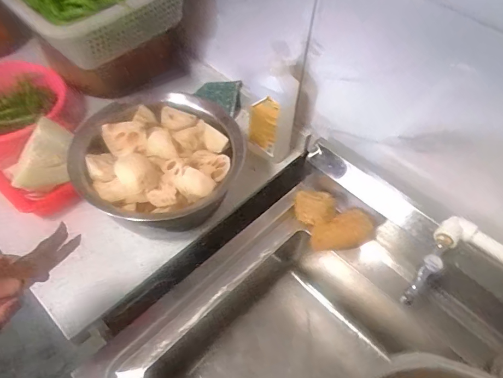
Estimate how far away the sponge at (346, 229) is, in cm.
79.1
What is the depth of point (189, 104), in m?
0.670
